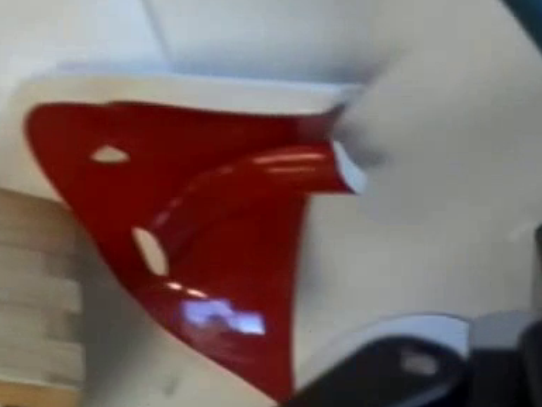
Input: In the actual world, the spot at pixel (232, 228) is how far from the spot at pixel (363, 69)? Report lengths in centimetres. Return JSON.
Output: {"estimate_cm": 5.1}
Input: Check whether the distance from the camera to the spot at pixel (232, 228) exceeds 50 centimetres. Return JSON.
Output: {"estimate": false}
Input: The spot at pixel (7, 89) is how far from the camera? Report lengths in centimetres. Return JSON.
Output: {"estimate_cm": 24.4}
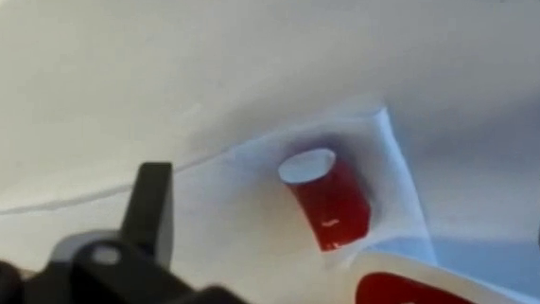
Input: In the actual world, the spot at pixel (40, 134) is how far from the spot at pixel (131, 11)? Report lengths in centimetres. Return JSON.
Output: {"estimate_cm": 4.6}
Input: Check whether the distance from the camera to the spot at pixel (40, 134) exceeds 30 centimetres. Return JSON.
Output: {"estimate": false}
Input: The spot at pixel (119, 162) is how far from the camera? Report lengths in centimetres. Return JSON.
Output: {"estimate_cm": 18.9}
